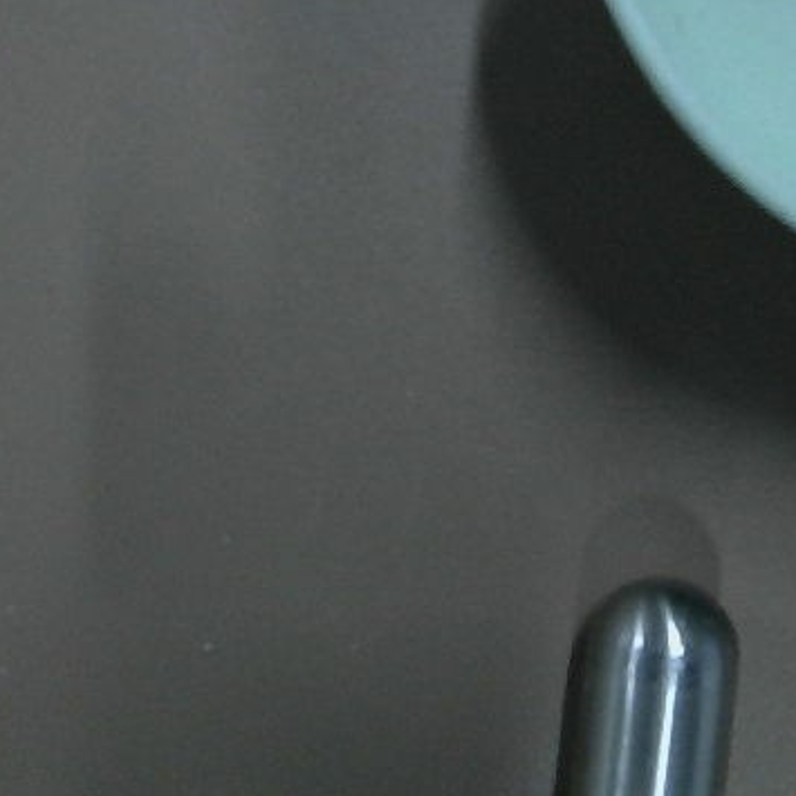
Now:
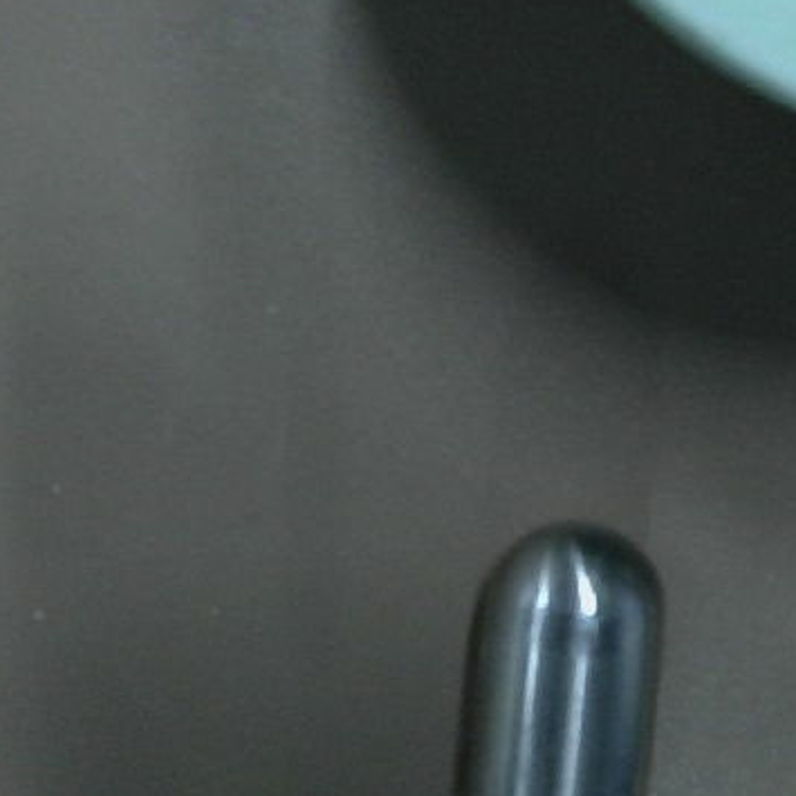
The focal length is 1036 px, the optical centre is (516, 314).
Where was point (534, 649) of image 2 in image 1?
[631, 682]
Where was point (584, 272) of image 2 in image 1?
[669, 366]
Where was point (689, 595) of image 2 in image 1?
[756, 640]
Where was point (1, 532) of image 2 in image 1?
[182, 577]
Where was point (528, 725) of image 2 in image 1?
[625, 746]
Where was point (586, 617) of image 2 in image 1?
[674, 657]
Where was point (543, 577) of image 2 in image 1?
[638, 623]
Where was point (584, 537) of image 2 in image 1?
[671, 590]
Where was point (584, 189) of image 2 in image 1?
[670, 298]
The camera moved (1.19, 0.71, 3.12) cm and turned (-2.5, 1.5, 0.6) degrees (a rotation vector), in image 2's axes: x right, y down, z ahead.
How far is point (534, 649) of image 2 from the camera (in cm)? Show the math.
In image 1: (631, 682)
Lens distortion: small
With the camera's turn undone = (631, 682) rotated by (2.5, -1.5, -0.6) degrees = (606, 630)
Parallax in x = 606 - 534 = 72 px
Pixels from centre = 606 - 516 = 90 px
Depth = (focal length × move right - pixels from centre × move ahead) / parallax = (1036 × 1.19 - 90 × 3.12) / 72 = (1232.84 - 280.8) / 72 = 952.04 / 72 = 13.2 cm
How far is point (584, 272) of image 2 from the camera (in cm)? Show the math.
In image 1: (669, 366)
Lens distortion: small
With the camera's turn undone = (669, 366) rotated by (2.5, -1.5, -0.6) degrees = (642, 319)
Parallax in x = 642 - 584 = 58 px
Pixels from centre = 642 - 516 = 126 px
Depth = (focal length × move right - pixels from centre × move ahead) / parallax = (1036 × 1.19 - 126 × 3.12) / 58 = (1232.84 - 393.12) / 58 = 839.72 / 58 = 14.5 cm
